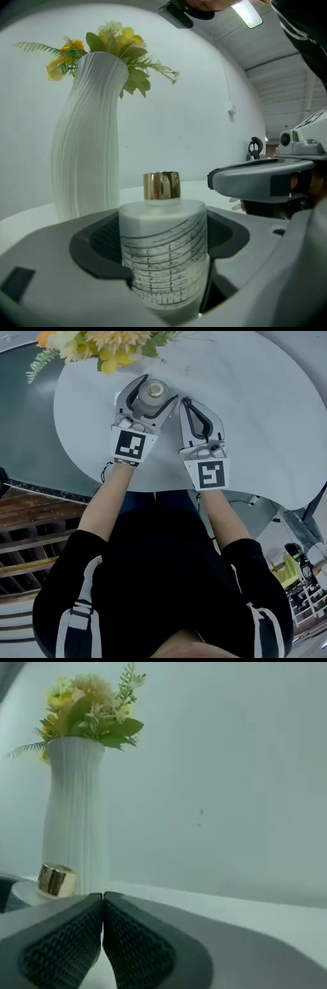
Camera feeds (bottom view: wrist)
dist the spot at pixel <263, 740> to the spot at pixel <29, 724>?
A: 1.24 m
B: 4.14 m
C: 0.68 m
D: 2.26 m
=> A
Say the depth of the spot at pixel <23, 850>.
A: 5.49 m
B: 3.07 m
C: 1.72 m
D: 0.96 m
=> D
Report the depth value at the spot at pixel <263, 740>.
A: 0.15 m
B: 0.65 m
C: 0.07 m
D: 0.32 m
=> D
Is the spot at pixel <213, 729> set back farther from the camera than the spot at pixel <0, 714>?
A: Yes
B: No
=> B
Is the gap between the camera and the spot at pixel <30, 781> smaller than 0.6 m?
A: No
B: Yes
=> A
